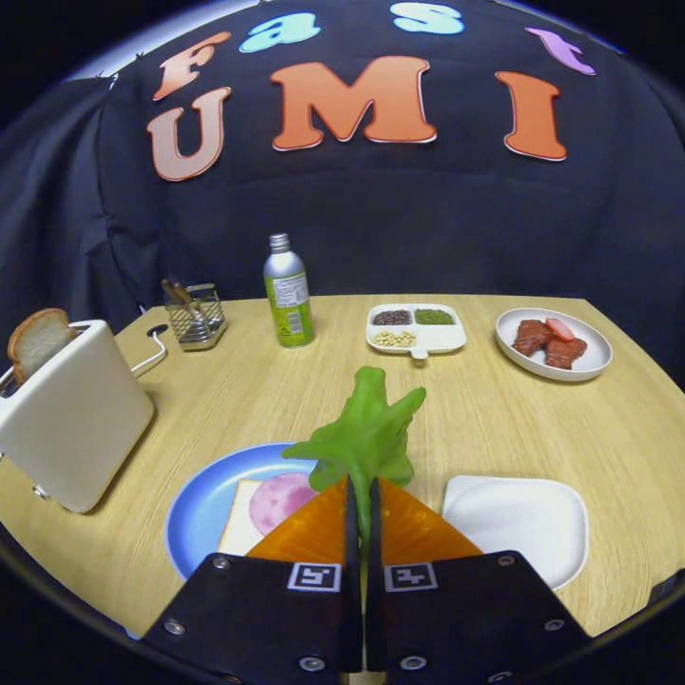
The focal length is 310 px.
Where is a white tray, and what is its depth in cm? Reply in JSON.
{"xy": [439, 336], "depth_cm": 50.0}
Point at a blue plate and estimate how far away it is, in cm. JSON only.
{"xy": [202, 502], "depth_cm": 23.1}
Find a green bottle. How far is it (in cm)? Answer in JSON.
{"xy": [283, 267], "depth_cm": 44.4}
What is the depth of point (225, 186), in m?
0.650
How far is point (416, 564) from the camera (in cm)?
6.6
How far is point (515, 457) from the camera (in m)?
0.291
